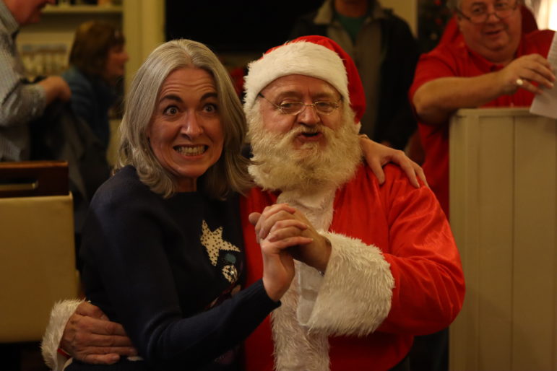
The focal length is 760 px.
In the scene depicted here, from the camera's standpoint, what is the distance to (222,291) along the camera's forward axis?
174cm

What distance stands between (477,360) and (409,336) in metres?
0.65

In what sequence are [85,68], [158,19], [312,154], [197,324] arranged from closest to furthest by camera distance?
1. [197,324]
2. [312,154]
3. [85,68]
4. [158,19]

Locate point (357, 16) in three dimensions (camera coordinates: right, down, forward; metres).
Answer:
(0.37, -0.79, 3.59)

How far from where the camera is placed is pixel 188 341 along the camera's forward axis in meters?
1.53

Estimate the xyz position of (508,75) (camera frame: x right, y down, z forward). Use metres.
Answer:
(0.75, -0.36, 2.49)

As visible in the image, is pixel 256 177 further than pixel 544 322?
No

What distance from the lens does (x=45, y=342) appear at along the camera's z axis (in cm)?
183

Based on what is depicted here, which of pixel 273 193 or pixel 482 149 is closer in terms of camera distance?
pixel 273 193

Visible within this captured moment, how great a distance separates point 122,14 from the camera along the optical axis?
5539 millimetres

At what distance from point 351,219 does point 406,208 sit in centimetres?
14

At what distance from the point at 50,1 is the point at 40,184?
3.73 feet

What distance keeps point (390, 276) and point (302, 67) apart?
23.7 inches

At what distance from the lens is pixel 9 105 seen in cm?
268

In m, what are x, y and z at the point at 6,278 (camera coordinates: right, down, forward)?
(-0.75, 0.26, 2.10)

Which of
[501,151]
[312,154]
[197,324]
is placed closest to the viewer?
[197,324]

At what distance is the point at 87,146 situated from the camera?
10.1 ft

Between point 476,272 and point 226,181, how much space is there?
3.32ft

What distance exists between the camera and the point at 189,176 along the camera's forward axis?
1752 mm

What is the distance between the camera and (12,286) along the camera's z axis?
211 cm

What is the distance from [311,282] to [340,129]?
446 mm

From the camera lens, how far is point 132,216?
5.28ft

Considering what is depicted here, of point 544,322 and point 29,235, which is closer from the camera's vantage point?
point 29,235
